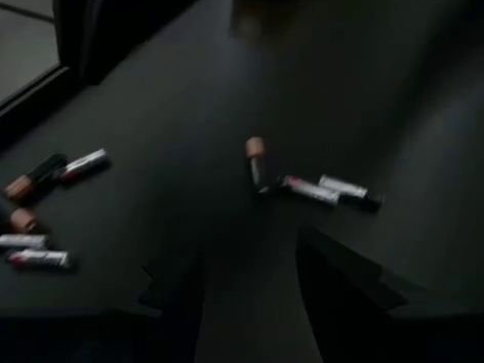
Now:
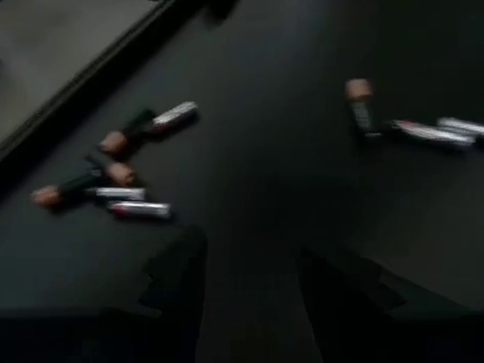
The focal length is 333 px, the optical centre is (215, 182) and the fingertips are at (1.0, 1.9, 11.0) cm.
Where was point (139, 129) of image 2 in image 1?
[48, 175]
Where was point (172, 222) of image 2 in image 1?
[75, 271]
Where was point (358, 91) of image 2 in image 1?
[254, 150]
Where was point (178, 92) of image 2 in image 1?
[95, 139]
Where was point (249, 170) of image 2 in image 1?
[154, 219]
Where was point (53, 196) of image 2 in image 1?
out of view
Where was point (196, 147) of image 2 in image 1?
[105, 195]
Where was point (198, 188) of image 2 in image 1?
[103, 236]
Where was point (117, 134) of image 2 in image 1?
[23, 180]
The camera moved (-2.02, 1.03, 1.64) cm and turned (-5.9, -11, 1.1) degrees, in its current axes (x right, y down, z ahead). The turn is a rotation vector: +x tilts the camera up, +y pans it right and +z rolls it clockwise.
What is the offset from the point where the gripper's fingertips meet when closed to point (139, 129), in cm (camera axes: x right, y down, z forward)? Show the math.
Match in image 1: (48, 175)
Lens distortion: small, but the point shifts too little to triangulate reliably
Estimated depth ≈ 26.1 cm
Right of the camera = (x − centre x) × depth / focal length = (139 − 215) × 26.1 / 333 = -6.0 cm
Down from the camera = (y − centre y) × depth / focal length = (129 − 182) × 26.1 / 333 = -4.2 cm
From the fingertips = (right, down, depth) − fingertips = (-6.0, -4.2, 26.1) − (1.0, 1.9, 11.0) = (-7.0, -6.1, 15.1) cm
Would the fingertips close on that exact spot? no
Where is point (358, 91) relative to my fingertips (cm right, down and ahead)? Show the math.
Match in image 1: (254, 150)
Lens distortion: small
With the camera's turn undone = (254, 150) rotated by (5.9, 11, -1.1) degrees = (321, 111)
Disparity in x = 321 − 358 = -37 px
Pixels from centre = 321 − 215 = 106 px
Depth = (focal length × move right − pixels from centre × move ahead) / disparity = (333 × (-2.02) − 106 × 1.64) / (-37) = (-672.66 − 173.84) / (-37) = -846.5 / (-37) = 22.9 cm
Right of the camera = (x − centre x) × depth / focal length = (358 − 215) × 22.9 / 333 = 9.8 cm
Down from the camera = (y − centre y) × depth / focal length = (91 − 182) × 22.9 / 333 = -6.3 cm
From the fingertips = (right, down, depth) − fingertips = (9.8, -6.3, 22.9) − (1.0, 1.9, 11.0) = (8.8, -8.2, 11.9) cm
Would the fingertips close on that exact spot? no
